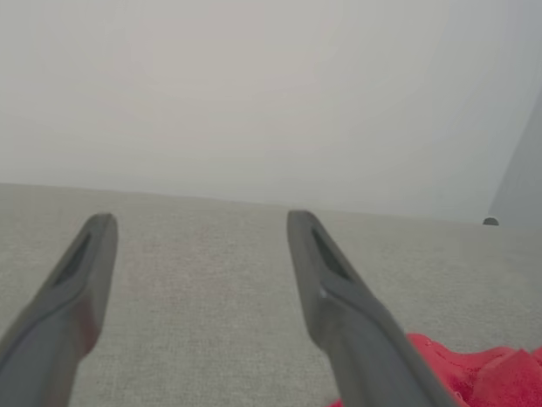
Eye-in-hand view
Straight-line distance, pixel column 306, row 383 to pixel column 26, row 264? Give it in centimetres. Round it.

24 centimetres

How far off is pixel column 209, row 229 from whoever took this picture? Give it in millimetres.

440 millimetres

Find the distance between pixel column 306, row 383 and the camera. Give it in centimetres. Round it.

29 centimetres

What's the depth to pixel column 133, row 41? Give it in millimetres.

577 millimetres

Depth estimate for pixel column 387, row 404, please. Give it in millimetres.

68 millimetres

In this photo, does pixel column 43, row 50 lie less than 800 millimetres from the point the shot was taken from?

yes

